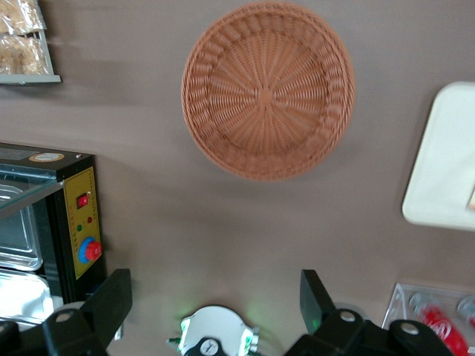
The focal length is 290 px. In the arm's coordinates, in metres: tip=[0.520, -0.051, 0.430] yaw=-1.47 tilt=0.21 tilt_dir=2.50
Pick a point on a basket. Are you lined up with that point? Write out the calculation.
Basket: at (268, 85)
Where the gripper would land: (263, 140)
Error right in the picture ≈ 0.007 m
Error up in the picture ≈ 0.102 m
Picture right, in the arm's axes = (cos(yaw), sin(yaw)) = (cos(-1.47), sin(-1.47)) = (0.101, -0.995)
Picture up, in the arm's axes = (-sin(yaw), cos(yaw)) = (0.995, 0.101)
Move = error right × picture right + error up × picture up = 0.007 × (0.101, -0.995) + 0.102 × (0.995, 0.101) = (0.102, 0.003) m
Target = tip + move = (0.520, -0.051) + (0.102, 0.003) = (0.622, -0.048) m
Length of the move = √(0.102² + 0.003²) = 0.102 m
Lined up (within 0.02 m)? 0.102 ≥ 0.02, so no
